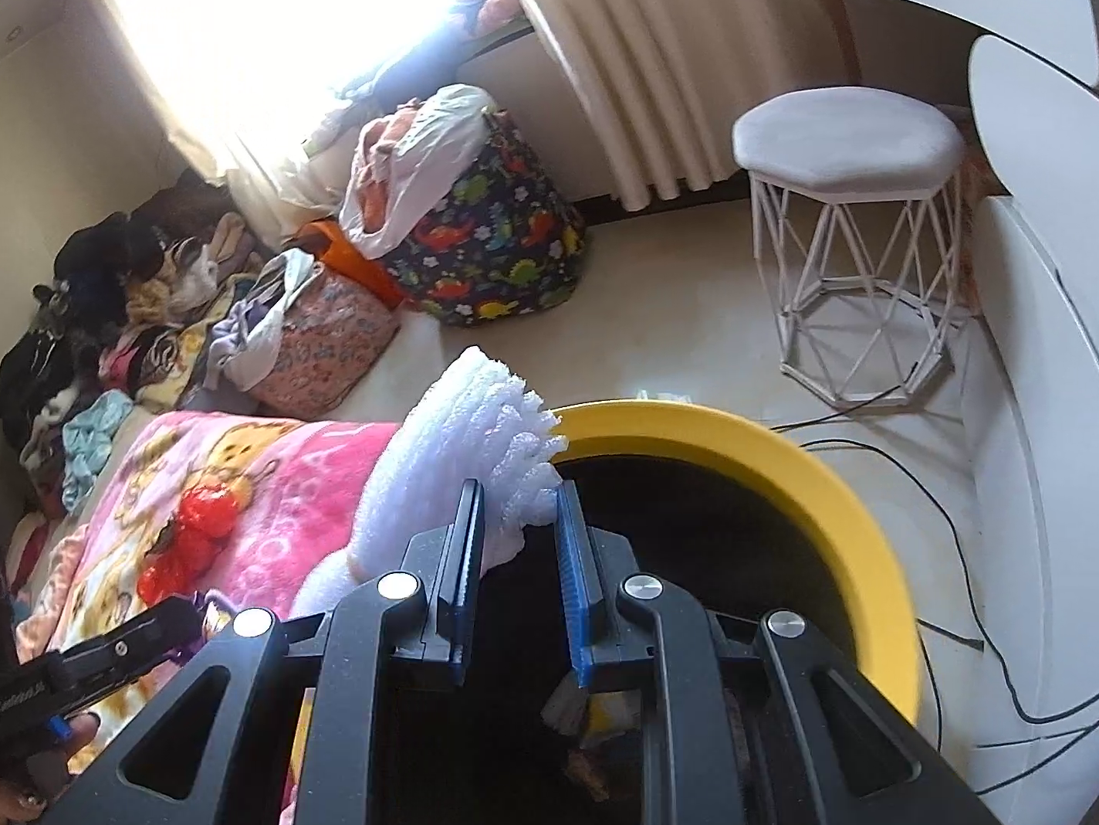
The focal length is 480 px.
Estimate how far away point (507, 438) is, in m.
0.121
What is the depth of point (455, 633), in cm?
7.2
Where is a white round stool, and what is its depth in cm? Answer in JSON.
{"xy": [846, 147], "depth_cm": 42.2}
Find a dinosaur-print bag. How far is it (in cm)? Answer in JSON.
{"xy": [498, 249], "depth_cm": 111.0}
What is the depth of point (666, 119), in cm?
97.4
